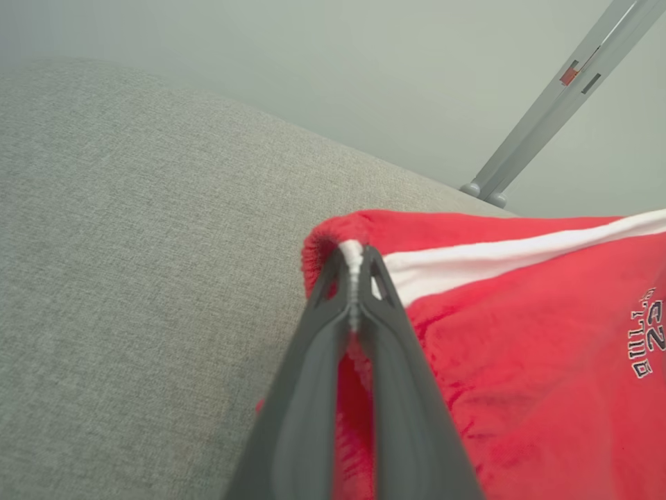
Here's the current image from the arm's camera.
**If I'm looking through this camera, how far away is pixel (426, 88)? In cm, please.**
55.7

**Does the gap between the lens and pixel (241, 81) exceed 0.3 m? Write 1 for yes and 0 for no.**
1

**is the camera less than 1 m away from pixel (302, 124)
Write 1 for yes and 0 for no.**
1

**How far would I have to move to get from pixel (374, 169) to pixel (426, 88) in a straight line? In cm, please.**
31.7

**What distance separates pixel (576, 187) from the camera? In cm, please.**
64.8

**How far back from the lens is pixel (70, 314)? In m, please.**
0.155

